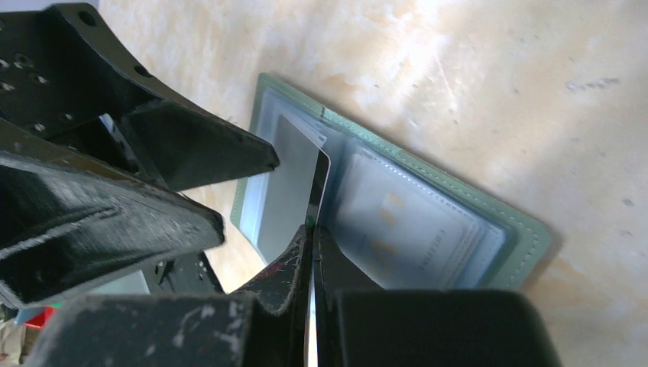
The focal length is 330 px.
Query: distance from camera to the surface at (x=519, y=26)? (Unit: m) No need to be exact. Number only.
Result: 0.10
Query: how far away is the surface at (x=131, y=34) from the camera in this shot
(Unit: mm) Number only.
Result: 353
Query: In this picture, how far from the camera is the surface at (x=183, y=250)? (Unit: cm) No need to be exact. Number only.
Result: 12
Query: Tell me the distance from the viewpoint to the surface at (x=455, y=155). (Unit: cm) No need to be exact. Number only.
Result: 12
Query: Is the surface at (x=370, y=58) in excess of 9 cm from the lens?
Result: Yep.
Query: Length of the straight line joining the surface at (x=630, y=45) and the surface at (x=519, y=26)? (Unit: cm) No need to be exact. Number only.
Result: 3
